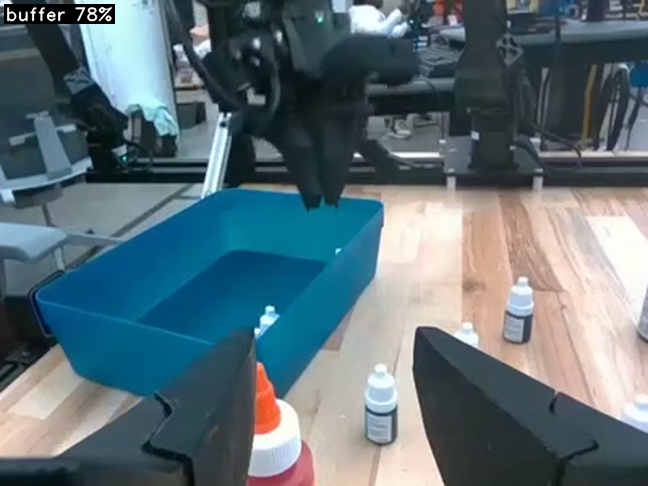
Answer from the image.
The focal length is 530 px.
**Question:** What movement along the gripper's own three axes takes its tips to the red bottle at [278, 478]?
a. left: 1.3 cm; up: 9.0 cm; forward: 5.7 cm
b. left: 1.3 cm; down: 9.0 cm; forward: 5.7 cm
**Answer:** b

